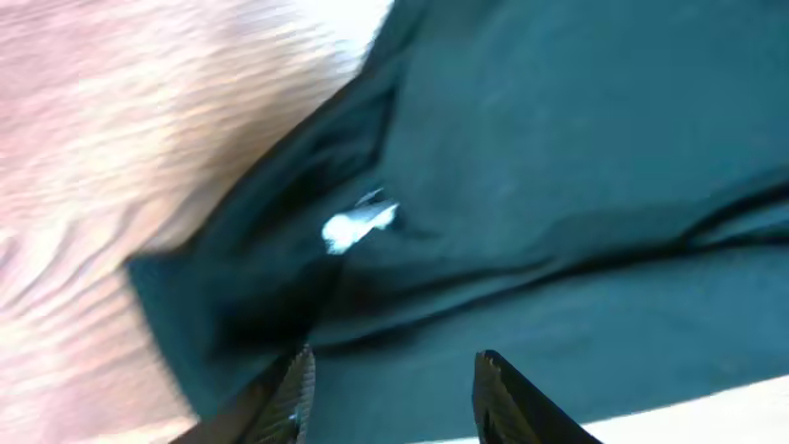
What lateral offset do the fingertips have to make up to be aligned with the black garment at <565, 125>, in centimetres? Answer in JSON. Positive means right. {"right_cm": 8.2}
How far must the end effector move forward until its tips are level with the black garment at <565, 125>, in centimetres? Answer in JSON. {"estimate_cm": 12.4}
